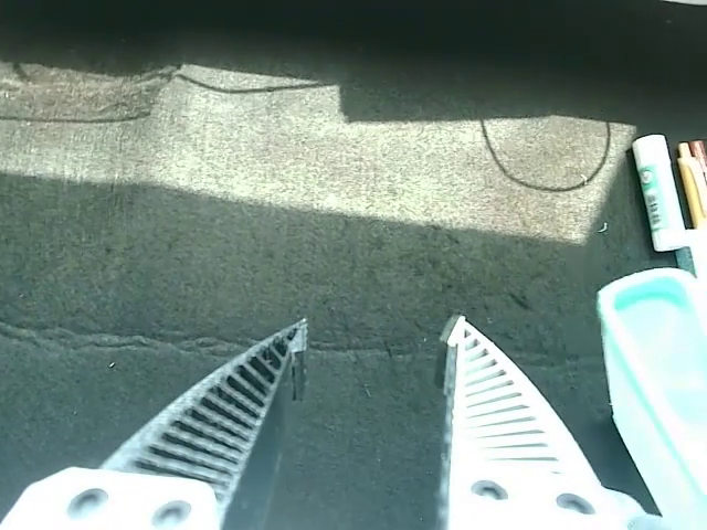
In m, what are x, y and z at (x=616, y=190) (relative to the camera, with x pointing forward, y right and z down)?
(0.346, 0.188, -0.046)

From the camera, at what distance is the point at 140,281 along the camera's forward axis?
0.311m

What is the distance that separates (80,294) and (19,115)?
4.76 inches

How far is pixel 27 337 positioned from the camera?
302 millimetres

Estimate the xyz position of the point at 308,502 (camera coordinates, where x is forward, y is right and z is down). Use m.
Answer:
(0.301, -0.021, 0.147)

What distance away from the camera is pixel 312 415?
308 mm

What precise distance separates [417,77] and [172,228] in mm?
191

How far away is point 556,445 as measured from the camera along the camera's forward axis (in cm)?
8.7

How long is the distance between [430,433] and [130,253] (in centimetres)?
21.7

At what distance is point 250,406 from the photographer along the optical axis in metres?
0.101

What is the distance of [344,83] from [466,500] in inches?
12.09

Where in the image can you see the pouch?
[657,366]

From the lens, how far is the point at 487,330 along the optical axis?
0.326m

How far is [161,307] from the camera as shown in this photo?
0.311m

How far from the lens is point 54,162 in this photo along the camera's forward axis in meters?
0.316
